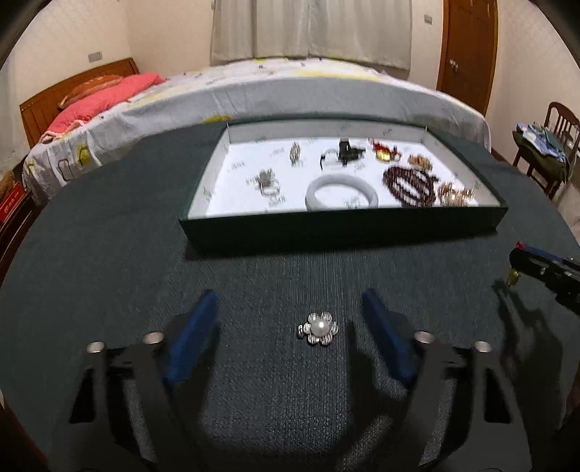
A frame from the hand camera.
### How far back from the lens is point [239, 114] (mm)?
roughly 482 mm

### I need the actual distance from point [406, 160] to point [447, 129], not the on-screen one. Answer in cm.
roughly 40.4 cm

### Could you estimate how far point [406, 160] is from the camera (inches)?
roughly 10.6 in

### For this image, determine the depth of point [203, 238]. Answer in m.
roughly 0.165 m

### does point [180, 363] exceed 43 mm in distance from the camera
yep

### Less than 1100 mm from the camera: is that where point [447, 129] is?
yep

